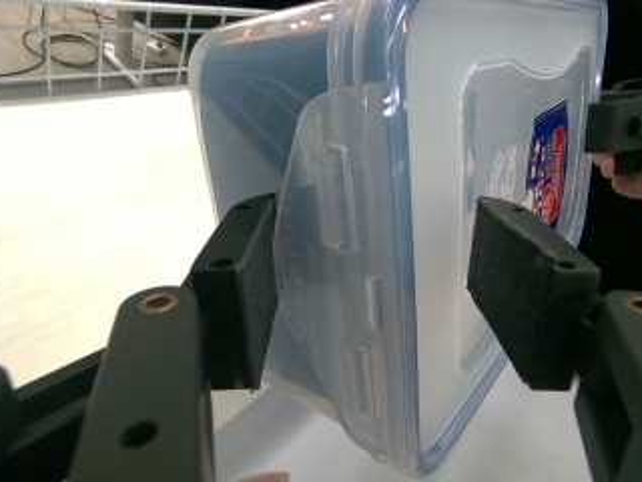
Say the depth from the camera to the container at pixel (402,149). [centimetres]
Around 9.2 cm.
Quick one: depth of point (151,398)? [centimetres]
Looks like 5.8 cm.
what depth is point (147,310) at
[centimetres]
The depth is 7.6 cm.
